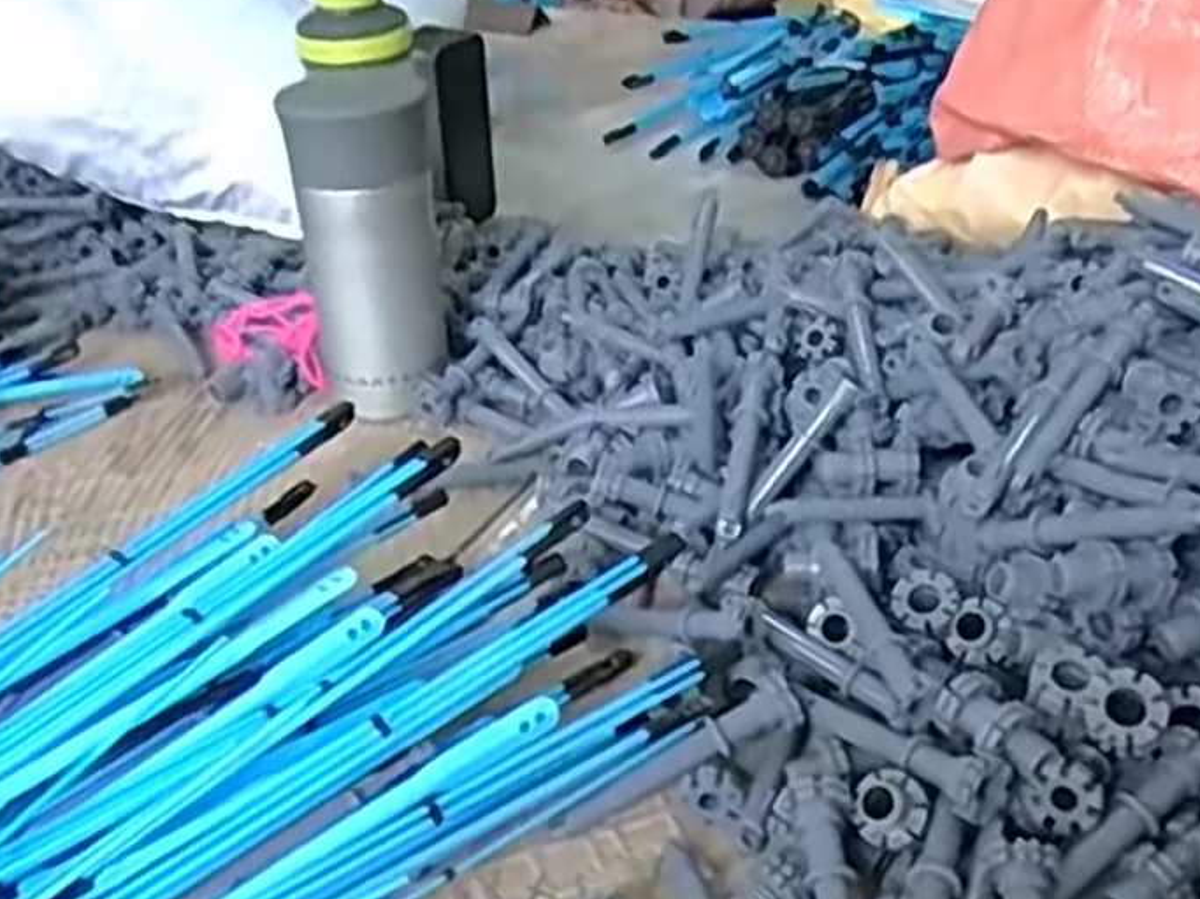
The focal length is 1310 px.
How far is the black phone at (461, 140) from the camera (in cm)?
88.4
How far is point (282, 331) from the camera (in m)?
0.739
